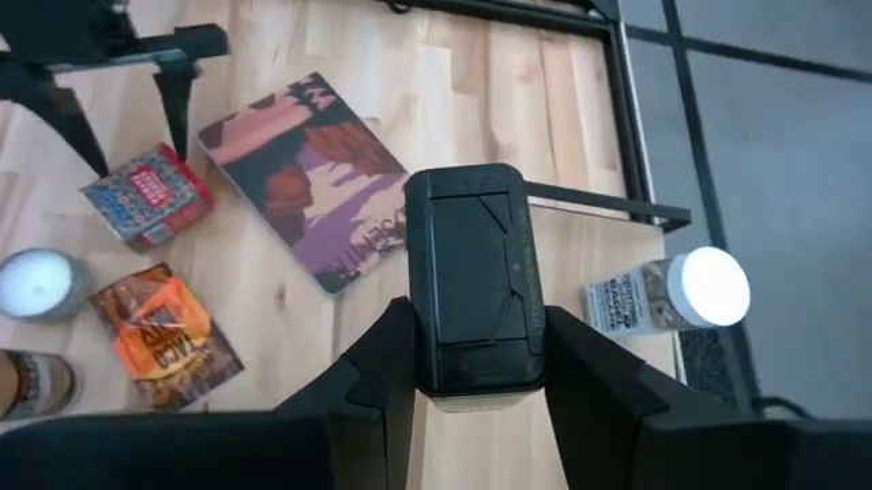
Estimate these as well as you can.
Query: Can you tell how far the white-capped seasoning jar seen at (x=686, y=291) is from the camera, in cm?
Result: From the lens, the white-capped seasoning jar seen at (x=686, y=291) is about 23.8 centimeters away.
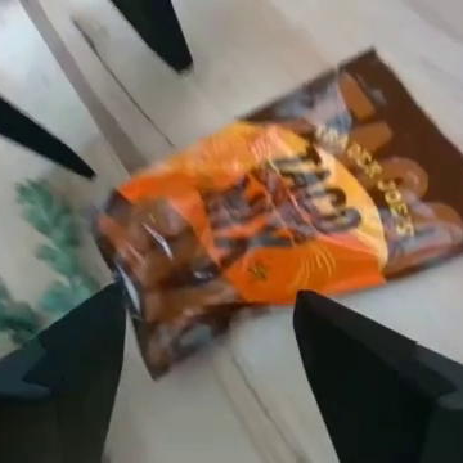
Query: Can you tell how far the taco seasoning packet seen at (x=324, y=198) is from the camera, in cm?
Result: From the lens, the taco seasoning packet seen at (x=324, y=198) is about 14.1 centimeters away.
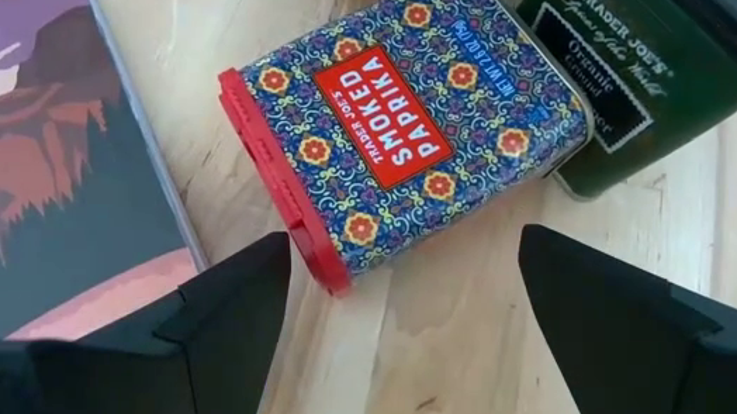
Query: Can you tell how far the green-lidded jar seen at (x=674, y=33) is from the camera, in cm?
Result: From the lens, the green-lidded jar seen at (x=674, y=33) is about 9.6 centimeters away.
